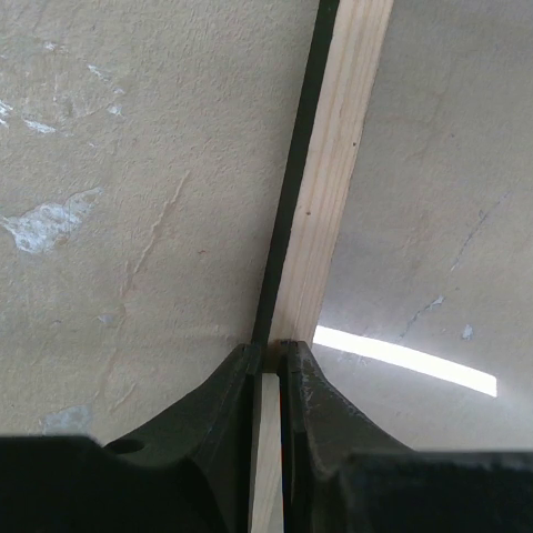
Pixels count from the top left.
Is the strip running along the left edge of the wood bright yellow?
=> No, that strip is black.
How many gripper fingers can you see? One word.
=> Two
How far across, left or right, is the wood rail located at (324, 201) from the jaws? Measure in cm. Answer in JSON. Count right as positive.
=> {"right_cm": 1.5}
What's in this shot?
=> Two dark gripper fingers are at a pale wood strip with a dark edge, against a scuffed beige-grey surface with a bright white streak of light on the right.
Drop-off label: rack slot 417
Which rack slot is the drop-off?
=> The drop-off is rack slot 417.
